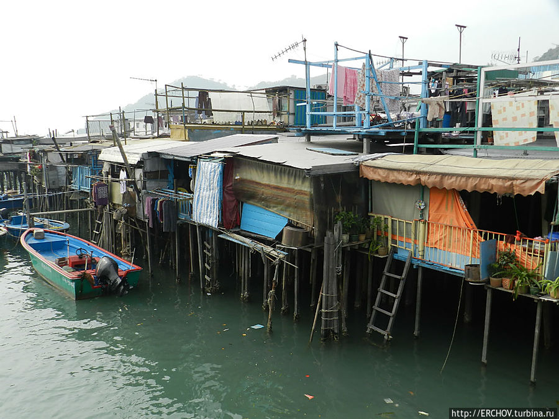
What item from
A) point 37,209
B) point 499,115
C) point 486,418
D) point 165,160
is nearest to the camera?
point 486,418

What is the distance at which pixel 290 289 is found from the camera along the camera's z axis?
15875 mm

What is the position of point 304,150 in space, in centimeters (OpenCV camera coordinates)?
(78, -183, 1413)

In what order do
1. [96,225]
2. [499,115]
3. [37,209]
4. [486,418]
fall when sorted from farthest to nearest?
[37,209], [96,225], [499,115], [486,418]

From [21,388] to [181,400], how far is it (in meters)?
3.91

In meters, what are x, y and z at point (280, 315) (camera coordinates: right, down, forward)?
(0.03, 3.21, 13.80)

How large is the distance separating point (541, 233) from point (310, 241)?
20.4ft

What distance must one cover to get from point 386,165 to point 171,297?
8885mm

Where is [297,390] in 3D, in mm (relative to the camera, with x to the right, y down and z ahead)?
(406, 4019, 10070)

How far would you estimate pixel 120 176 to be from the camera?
19.4 meters

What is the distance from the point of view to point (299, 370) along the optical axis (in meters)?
10.8

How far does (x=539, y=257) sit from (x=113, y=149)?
59.0ft

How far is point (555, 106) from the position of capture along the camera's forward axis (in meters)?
10.1

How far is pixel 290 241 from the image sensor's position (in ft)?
39.8

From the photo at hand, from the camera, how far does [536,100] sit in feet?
34.2

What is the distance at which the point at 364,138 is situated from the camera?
13.9 metres

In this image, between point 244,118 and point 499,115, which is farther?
point 244,118

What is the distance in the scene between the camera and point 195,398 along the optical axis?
999 centimetres

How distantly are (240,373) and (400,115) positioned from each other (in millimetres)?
9727

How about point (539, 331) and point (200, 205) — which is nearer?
point (539, 331)

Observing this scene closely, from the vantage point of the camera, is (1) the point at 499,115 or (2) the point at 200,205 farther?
(2) the point at 200,205

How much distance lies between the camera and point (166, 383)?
10.6 meters

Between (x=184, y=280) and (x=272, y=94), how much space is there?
11766mm
